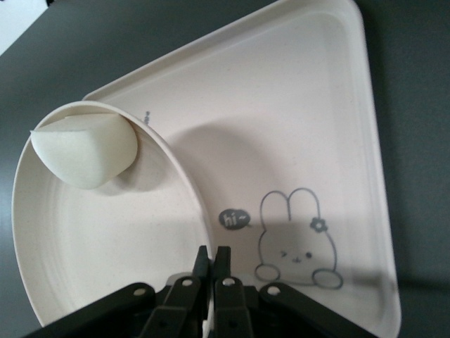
How far away from the viewer does the round cream plate at x=105, y=239 sit in millimeters? No need to be exact. Reply in plain English.
Answer:
Measured from the camera, the round cream plate at x=105, y=239 is 203 millimeters away.
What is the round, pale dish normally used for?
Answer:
Holding or serving food
Estimate the off-white bun at x=86, y=149's real width, not how big it looks in the image. Answer in millimeters. No need to be exact. Reply in plain English.
Answer:
The span of the off-white bun at x=86, y=149 from edge to edge is 56 millimeters.
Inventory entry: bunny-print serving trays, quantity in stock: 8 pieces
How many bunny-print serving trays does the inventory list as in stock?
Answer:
The inventory lists 8 pieces in stock.
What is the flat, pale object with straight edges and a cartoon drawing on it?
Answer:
It is a tray with a raised rim.
I'd like to know which is nearer the camera: the off-white bun at x=86, y=149 or the pink rectangular tray at x=309, y=141. Reply in plain English.
Answer:
Of the off-white bun at x=86, y=149 and the pink rectangular tray at x=309, y=141, the camera is closer to the off-white bun.
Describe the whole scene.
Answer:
A pale tray printed with a cartoon bunny lies on a dark grey surface, with a round pale dish overlapping it. A smooth off-white lump that looks like a bun sits in the dish near its rim. Black gripper fingers reach in from the bottom of the view.
